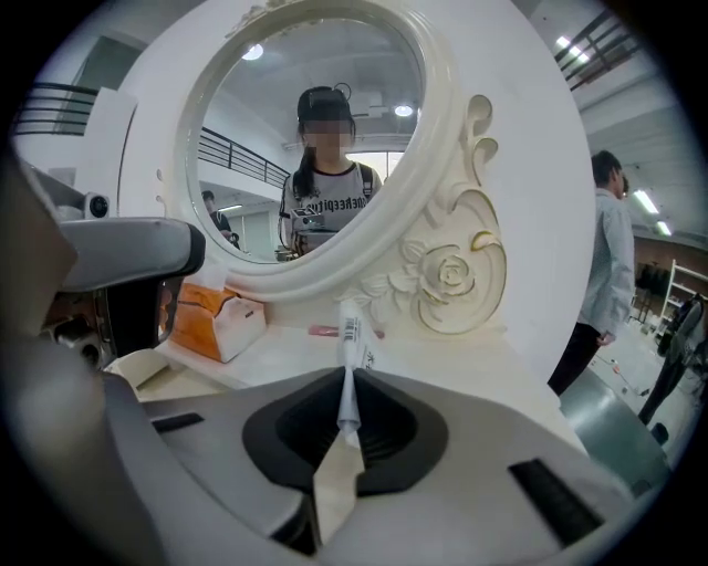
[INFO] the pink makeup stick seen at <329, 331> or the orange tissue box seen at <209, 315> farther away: pink makeup stick
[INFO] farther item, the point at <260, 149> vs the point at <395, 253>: point at <260, 149>
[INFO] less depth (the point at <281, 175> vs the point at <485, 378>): point at <485, 378>
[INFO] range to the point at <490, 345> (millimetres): 178
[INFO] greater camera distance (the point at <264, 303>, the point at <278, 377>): point at <264, 303>
